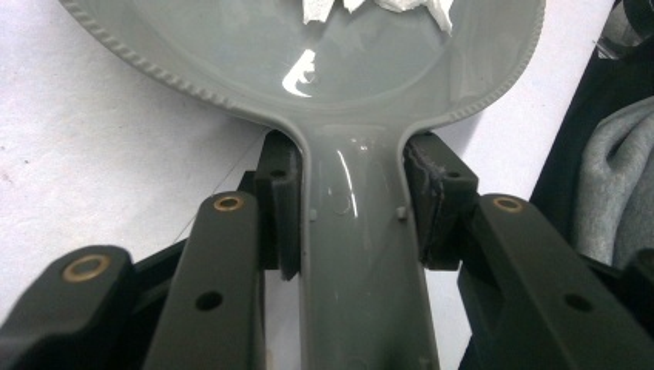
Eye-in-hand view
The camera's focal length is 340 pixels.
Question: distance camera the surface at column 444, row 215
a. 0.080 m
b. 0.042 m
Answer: a

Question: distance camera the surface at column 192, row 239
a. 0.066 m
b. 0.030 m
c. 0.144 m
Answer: a

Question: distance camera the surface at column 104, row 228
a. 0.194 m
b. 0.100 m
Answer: b

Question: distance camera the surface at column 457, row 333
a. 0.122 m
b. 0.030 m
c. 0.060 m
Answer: a

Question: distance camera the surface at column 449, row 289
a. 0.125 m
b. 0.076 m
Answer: a

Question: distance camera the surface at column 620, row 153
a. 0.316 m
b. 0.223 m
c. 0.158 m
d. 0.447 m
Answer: b

